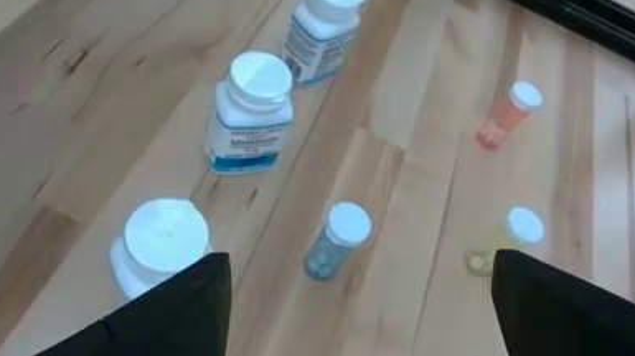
1. If the robot picked up the white cap at [347, 216], which way would it have to carry it in the image to reach the small bottle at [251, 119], down or up?
Up
2. which direction does the small bottle need to go to line up with the gripper, right or left as seen in the picture?
Right
3. To place the white cap at [347, 216] at the small bottle, which direction across the image would it travel, left or right?
Left
